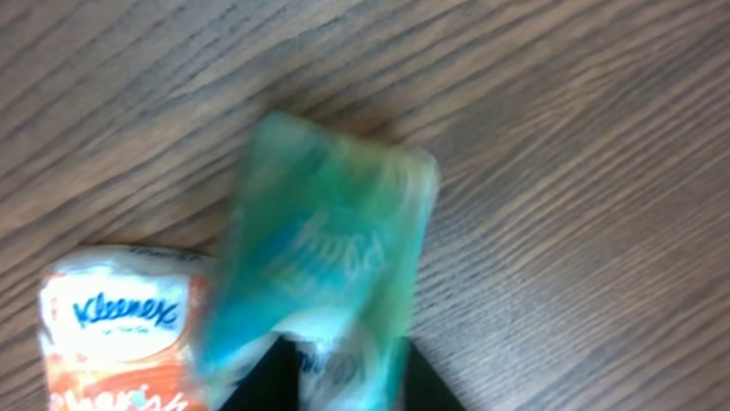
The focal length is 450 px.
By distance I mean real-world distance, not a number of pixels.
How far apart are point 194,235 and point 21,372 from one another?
0.081m

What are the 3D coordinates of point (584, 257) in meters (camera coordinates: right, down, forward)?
(0.082, 0.019, 0.171)

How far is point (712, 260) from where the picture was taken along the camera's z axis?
17.8cm

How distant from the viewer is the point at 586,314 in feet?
0.582

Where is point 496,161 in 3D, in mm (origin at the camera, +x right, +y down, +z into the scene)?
(45, -15, 156)

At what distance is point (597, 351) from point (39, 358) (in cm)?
20.9

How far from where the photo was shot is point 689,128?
0.532ft

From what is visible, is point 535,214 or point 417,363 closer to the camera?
point 417,363

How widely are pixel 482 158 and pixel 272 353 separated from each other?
10.2 centimetres

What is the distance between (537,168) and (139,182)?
0.440 ft

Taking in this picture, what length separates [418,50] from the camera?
5.64 inches

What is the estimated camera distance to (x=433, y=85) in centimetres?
14.7

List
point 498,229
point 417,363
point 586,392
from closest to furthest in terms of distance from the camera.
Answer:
point 417,363 < point 498,229 < point 586,392

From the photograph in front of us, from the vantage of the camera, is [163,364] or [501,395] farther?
[501,395]

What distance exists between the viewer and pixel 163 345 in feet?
0.416

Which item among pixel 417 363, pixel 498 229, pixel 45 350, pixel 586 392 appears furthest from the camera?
pixel 586 392

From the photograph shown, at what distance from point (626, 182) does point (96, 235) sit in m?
0.185

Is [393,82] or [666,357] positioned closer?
[393,82]

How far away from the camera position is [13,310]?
14.8 cm

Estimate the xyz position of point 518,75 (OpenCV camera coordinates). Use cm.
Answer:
(5.0, -4.3, 14.9)

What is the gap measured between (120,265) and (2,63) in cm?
7.1

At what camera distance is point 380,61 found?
0.143m

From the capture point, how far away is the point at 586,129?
6.20 inches
